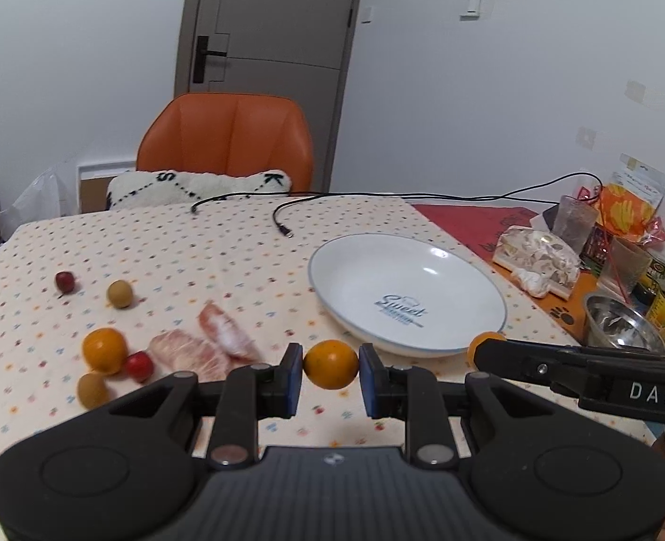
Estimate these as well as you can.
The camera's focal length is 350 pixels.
does the camera sit more than 190 cm from the orange chair seen at x=227, y=141
No
Of the spot at x=193, y=56 and the steel bowl seen at x=619, y=318, is the latter farther from the camera?
No
Give me the depth of the white plate seen at x=360, y=274.
39.1 cm
hey which is further back, the spot at x=131, y=342 or the spot at x=77, y=175
The spot at x=77, y=175
What's the distance between the steel bowl seen at x=619, y=318 and the orange chair seen at x=227, y=141?
94.3 cm
the spot at x=268, y=236 vs the spot at x=361, y=29, which is further away
The spot at x=361, y=29
In three-dimensional space, how far apart are the spot at x=77, y=175 and the spot at x=193, y=56?
77.8 cm
Distance from the white plate seen at x=360, y=274 to the spot at x=268, y=236?
14.7 cm
